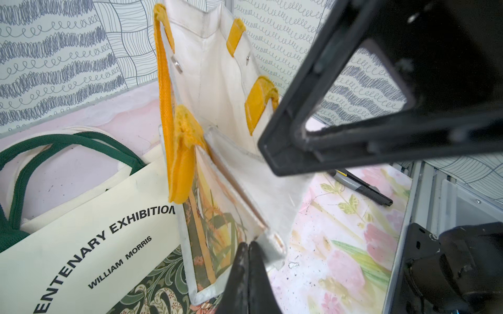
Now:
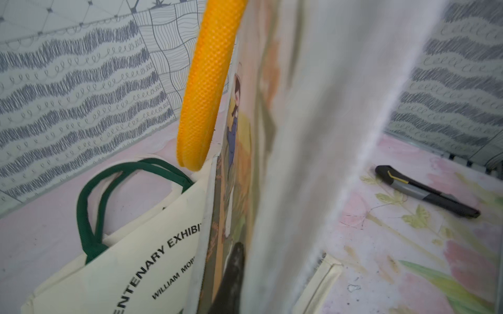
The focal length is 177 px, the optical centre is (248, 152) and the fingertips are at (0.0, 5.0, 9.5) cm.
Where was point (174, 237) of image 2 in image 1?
[118, 222]
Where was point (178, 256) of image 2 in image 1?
[122, 242]
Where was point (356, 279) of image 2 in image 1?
[296, 257]
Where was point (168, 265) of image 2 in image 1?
[110, 252]
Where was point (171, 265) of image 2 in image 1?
[113, 252]
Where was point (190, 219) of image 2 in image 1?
[138, 203]
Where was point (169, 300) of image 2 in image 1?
[109, 289]
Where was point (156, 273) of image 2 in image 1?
[93, 261]
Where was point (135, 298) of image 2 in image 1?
[65, 290]
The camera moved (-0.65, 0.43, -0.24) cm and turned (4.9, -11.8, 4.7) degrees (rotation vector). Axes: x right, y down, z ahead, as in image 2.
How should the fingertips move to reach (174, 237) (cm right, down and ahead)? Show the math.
In image 1: (118, 222)
Lens distortion: small
Without the rotation = (118, 222) rotated by (-4.9, 11.8, -4.7) degrees = (170, 239)
Shift in x = 170 - 174 = -4 px, too small to triangulate
Depth ≈ 30.1 cm
Right of the camera ≈ -12.6 cm
Down from the camera ≈ 13.6 cm
From the fingertips = (right, down, depth) - fingertips = (-12.6, 13.6, 30.1) - (0.0, 5.0, 9.5) = (-12.6, 8.6, 20.6) cm
Between the fingers? no
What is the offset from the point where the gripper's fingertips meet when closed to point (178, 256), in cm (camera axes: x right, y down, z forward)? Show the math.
In image 1: (122, 242)
Lens distortion: small
Without the rotation = (122, 242) rotated by (-4.9, 11.8, -4.7) degrees = (174, 259)
Shift in x = 174 - 178 = -4 px, too small to triangulate
Depth ≈ 28.2 cm
Right of the camera ≈ -11.1 cm
Down from the camera ≈ 15.6 cm
From the fingertips = (right, down, depth) - fingertips = (-11.1, 15.6, 28.2) - (0.0, 5.0, 9.5) = (-11.1, 10.6, 18.7) cm
Between the fingers? no
